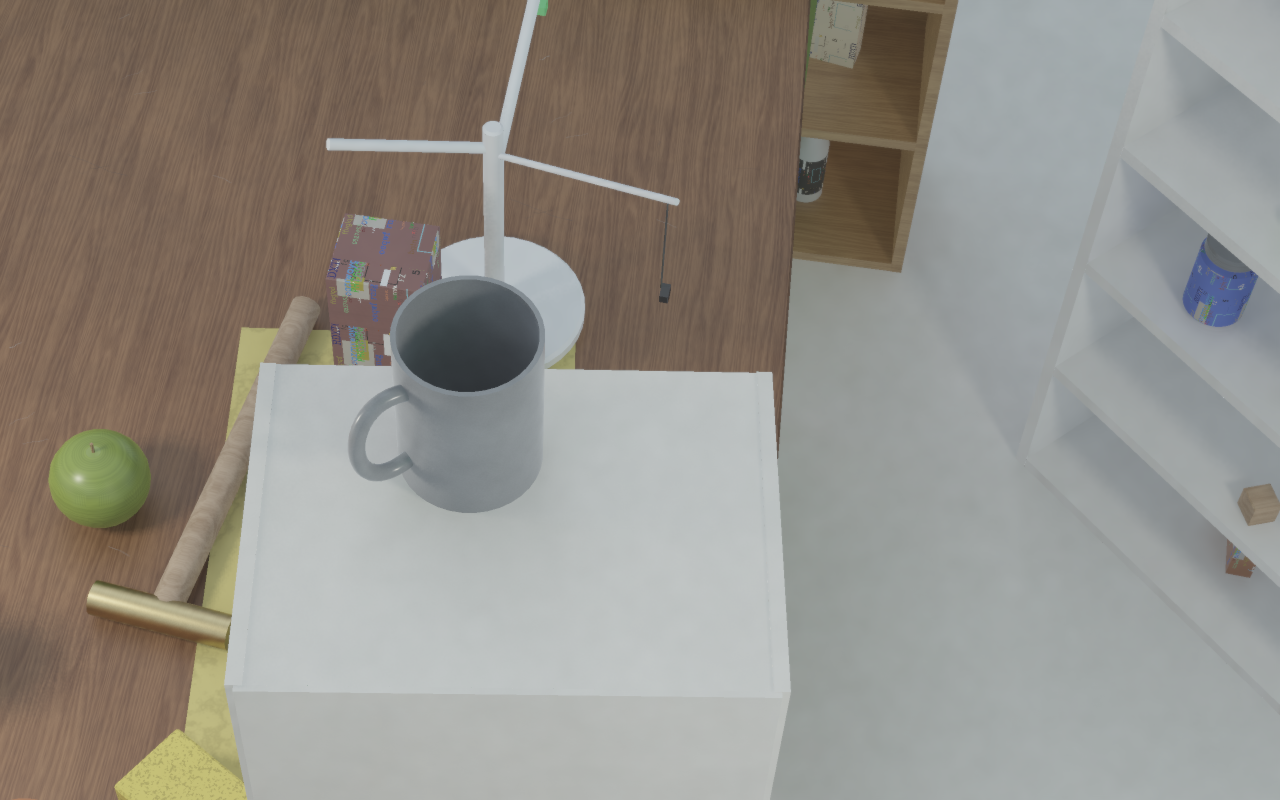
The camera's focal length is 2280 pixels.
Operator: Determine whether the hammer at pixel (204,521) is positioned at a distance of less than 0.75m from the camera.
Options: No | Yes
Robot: No
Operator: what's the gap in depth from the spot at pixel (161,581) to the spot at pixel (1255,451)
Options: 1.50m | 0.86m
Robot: 0.86m
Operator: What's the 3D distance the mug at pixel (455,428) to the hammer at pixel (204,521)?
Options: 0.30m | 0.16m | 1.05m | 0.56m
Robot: 0.56m
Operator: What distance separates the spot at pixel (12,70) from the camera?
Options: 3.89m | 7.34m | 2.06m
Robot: 2.06m
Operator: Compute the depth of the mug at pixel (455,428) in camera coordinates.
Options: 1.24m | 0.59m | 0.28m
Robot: 1.24m
